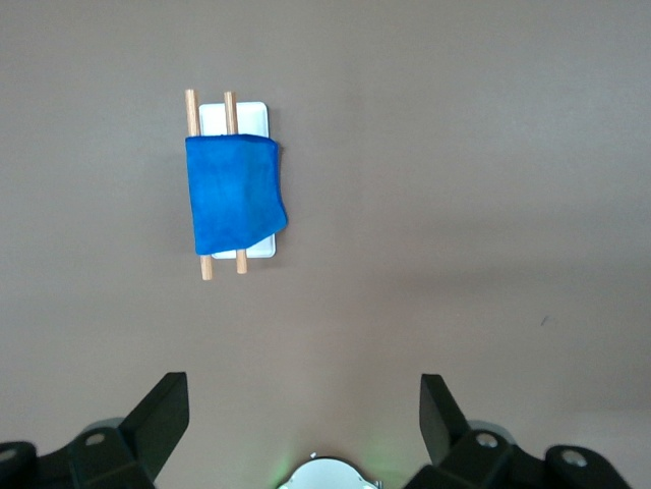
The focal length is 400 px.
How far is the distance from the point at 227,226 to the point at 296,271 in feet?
0.557

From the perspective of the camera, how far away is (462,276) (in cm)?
65.1

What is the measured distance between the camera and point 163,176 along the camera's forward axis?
635 mm

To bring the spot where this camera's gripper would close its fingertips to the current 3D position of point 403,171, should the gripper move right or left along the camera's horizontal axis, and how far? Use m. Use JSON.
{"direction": "right", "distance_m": 0.128}

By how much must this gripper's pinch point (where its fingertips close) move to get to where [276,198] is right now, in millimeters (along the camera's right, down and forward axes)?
(-71, -141, 449)

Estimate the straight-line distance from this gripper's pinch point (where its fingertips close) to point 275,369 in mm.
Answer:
554

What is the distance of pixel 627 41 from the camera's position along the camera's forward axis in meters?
0.578

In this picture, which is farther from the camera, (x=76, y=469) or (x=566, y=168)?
(x=566, y=168)

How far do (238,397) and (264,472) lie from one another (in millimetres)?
158

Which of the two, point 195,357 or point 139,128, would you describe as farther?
point 195,357

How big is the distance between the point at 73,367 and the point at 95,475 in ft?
2.443

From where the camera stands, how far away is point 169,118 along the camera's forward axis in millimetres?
618

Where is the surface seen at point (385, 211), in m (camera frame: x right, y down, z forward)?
(0.091, -0.060, 0.635)

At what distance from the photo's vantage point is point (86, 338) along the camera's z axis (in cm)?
69.1

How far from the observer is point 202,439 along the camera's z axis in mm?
722

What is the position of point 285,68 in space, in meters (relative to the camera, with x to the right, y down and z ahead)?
(-0.066, -0.274, 0.599)

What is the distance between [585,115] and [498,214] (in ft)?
0.636

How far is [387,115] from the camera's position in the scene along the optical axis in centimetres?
60.7

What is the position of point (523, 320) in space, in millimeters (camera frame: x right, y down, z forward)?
(329, 121, 662)

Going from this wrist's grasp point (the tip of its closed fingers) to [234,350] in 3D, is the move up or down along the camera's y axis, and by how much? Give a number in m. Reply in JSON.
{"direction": "down", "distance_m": 0.116}

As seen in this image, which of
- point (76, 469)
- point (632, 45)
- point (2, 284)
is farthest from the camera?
point (2, 284)

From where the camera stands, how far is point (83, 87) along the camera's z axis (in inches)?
24.09

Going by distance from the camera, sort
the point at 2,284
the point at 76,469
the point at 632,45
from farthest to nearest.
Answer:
the point at 2,284, the point at 632,45, the point at 76,469

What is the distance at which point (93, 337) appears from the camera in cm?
69.0

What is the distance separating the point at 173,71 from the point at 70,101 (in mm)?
173

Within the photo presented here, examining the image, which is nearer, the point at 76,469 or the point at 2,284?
the point at 76,469

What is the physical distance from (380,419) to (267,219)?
412 millimetres
